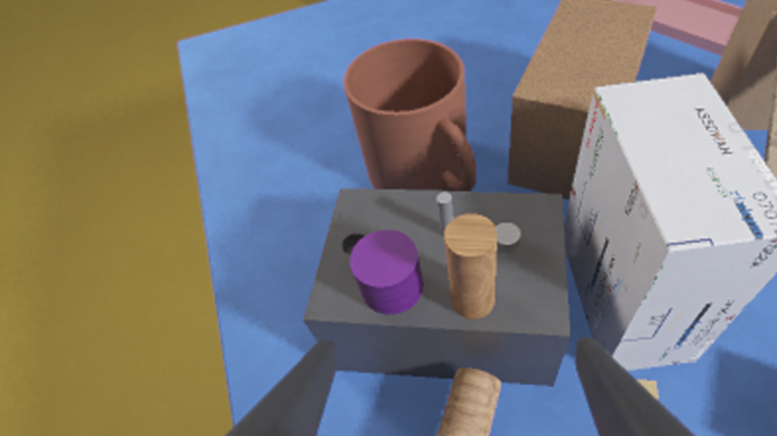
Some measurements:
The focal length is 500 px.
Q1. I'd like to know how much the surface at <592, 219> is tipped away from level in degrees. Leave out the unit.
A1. 90

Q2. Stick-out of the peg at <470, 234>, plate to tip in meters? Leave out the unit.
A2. 0.062

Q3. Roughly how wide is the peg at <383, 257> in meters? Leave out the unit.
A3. 0.036

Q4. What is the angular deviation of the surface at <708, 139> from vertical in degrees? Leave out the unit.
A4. 90

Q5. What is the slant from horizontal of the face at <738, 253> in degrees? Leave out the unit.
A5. 90

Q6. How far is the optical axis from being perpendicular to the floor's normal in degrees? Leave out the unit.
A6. 51

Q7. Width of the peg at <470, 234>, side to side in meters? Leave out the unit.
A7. 0.024

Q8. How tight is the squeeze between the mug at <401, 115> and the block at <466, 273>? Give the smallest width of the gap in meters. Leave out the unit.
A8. 0.033

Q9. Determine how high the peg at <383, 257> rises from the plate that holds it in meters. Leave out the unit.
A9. 0.031

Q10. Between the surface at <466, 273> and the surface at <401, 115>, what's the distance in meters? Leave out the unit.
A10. 0.154

